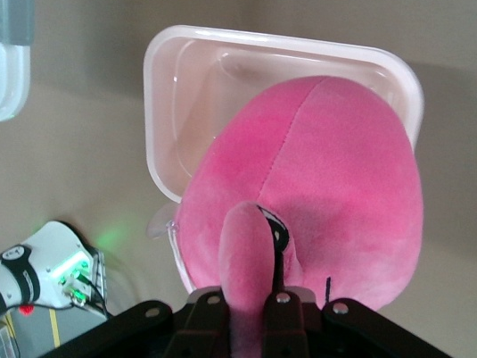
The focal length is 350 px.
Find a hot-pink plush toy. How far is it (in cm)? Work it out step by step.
Position in the image: (317, 153)
Edge pixels: (180, 255), (414, 162)
Span in the image = sqrt((414 - 180)**2 + (255 - 162)**2) = 252 px
True span ~ 13.5 cm
Depth = focal length * true span / span in the image = 350 * 13.5 / 252 = 18.8 cm
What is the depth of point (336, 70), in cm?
46.1
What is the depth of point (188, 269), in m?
0.17
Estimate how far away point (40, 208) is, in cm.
85.0
